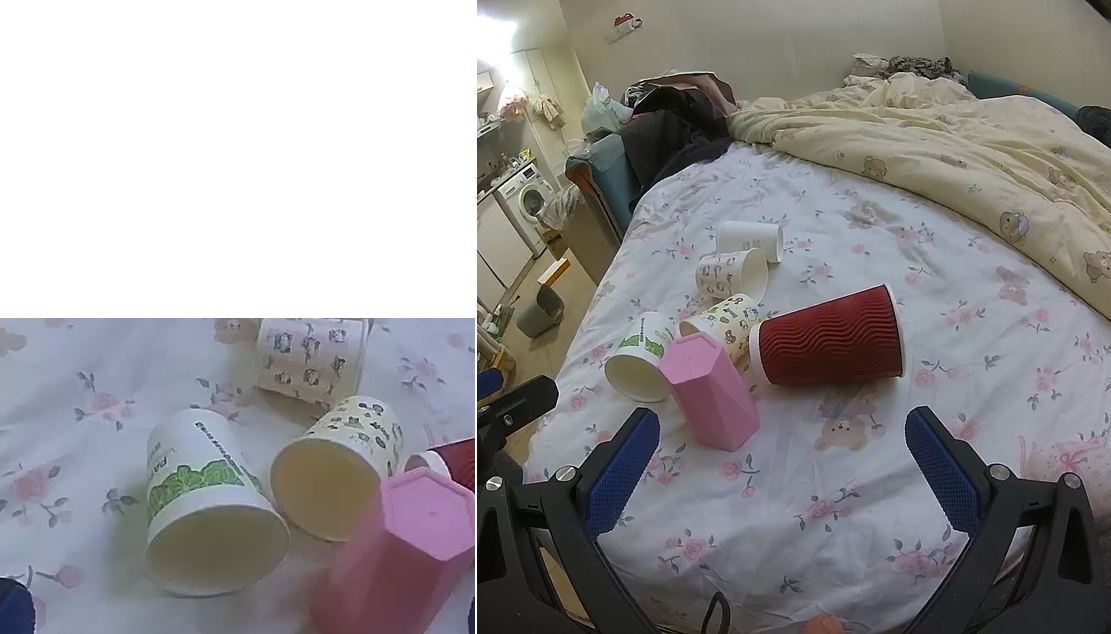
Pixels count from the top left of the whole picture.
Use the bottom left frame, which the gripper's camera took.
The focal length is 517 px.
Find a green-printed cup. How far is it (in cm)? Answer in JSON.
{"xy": [205, 513], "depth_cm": 22.4}
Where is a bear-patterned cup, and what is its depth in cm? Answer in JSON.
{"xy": [344, 467], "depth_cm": 27.2}
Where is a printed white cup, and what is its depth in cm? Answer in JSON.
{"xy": [312, 362], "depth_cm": 33.5}
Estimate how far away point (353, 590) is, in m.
0.230
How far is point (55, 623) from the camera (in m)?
0.232
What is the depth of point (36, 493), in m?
0.279
